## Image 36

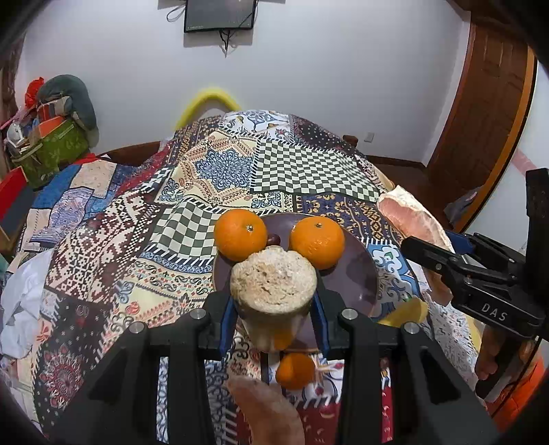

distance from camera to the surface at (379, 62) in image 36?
Roughly 42.1 inches
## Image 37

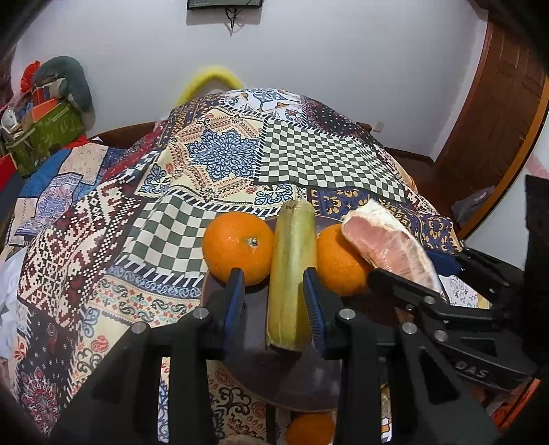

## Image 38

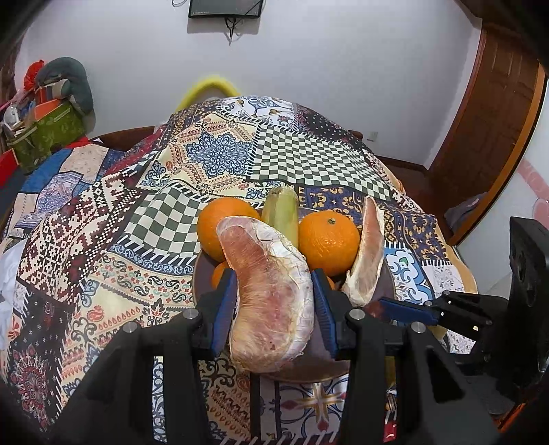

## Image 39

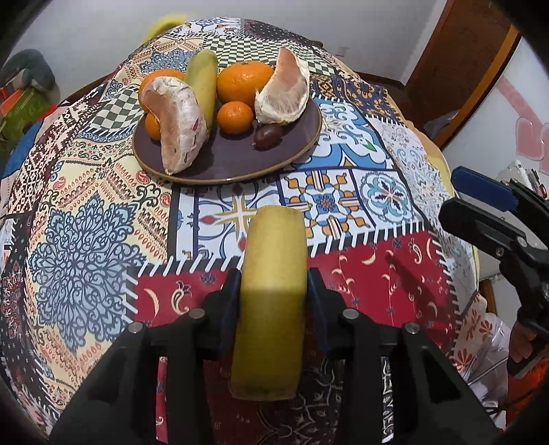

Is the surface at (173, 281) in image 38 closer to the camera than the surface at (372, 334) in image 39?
No
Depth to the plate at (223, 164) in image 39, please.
Roughly 6.6 inches
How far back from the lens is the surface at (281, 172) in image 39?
Roughly 6.7 inches
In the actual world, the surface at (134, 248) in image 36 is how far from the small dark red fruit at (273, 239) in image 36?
Roughly 7.5 inches
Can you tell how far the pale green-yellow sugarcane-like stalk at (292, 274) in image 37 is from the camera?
Roughly 5.6 inches
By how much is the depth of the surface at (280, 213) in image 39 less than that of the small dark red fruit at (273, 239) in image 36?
5.8 inches
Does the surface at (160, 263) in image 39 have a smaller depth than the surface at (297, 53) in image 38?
Yes
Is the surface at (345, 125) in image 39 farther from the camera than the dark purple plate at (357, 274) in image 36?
No
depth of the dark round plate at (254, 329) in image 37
Roughly 6.1 inches
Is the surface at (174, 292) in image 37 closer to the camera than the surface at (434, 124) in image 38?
Yes
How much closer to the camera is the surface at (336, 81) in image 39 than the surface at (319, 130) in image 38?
8.9 inches
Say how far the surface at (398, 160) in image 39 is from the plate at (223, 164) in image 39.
Roughly 8.1 inches
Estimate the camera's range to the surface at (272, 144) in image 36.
Roughly 19.3 inches
